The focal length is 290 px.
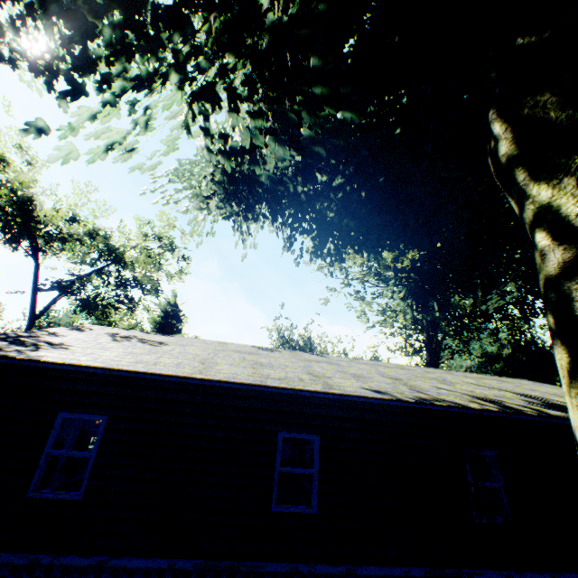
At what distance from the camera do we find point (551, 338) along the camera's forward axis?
2.96 m

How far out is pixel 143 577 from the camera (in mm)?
5742

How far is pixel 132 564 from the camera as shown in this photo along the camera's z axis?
5641mm

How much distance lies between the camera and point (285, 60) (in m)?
7.56

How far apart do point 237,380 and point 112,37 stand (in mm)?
6107

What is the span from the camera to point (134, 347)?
8.45 m

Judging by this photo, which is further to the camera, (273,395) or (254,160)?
(273,395)

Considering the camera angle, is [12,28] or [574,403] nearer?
[574,403]

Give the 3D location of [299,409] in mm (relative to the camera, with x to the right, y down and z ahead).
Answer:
(266, 3090, 7406)

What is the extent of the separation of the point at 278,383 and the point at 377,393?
7.86ft

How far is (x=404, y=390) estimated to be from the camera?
25.2 ft

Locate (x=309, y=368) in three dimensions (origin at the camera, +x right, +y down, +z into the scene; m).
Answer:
(0.64, 2.50, 9.13)

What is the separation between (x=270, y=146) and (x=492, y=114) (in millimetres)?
3847

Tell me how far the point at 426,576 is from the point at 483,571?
137 centimetres

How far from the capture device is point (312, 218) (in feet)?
24.8

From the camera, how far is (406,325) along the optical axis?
32781 mm

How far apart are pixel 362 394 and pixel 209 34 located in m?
8.00

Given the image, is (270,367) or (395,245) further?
(270,367)

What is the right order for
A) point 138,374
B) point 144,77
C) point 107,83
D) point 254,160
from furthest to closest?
point 254,160
point 138,374
point 144,77
point 107,83

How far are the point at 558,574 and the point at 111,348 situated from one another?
12362 millimetres

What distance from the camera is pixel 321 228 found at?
7.70 meters

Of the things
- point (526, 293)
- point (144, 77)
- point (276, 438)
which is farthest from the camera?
point (526, 293)

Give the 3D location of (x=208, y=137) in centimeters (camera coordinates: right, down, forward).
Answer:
(-203, -379, 724)
